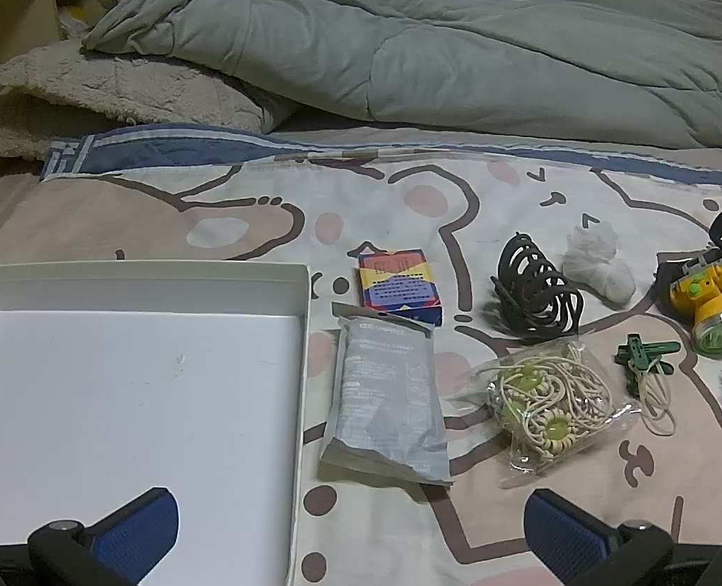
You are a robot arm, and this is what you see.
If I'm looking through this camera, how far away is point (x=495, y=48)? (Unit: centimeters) 73.9
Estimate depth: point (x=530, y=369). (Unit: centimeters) 33.5
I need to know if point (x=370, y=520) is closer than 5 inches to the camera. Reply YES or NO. NO
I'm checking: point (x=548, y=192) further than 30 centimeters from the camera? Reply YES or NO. YES
